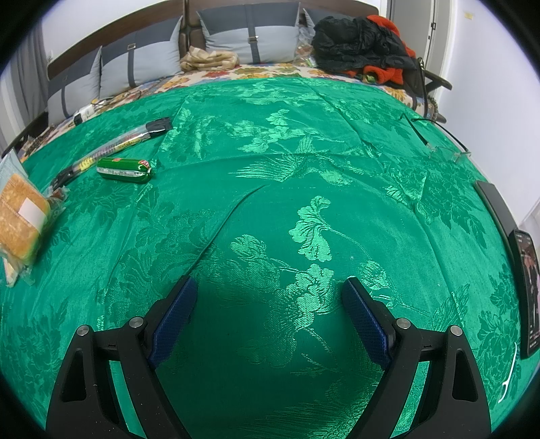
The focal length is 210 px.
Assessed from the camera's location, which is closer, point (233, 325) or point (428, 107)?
point (233, 325)

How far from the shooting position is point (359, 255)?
0.423 feet

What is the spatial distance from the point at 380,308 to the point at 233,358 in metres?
0.08

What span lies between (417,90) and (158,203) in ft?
4.02

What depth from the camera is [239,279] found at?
121mm

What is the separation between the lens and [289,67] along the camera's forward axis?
821 millimetres

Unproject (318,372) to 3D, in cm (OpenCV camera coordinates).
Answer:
(2.7, 7.8, 8.7)

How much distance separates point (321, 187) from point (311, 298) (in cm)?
9.3

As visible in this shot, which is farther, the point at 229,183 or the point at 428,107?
the point at 428,107

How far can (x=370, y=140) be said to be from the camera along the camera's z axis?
22.6 centimetres

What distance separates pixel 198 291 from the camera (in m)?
0.12

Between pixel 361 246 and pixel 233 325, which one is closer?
pixel 233 325

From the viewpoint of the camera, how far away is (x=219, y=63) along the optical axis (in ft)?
2.62

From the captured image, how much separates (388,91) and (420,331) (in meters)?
1.04

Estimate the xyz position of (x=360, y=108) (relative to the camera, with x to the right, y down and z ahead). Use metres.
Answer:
(0.162, -0.199, 0.297)

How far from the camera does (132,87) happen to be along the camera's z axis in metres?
0.80

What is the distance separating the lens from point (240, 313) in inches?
4.25
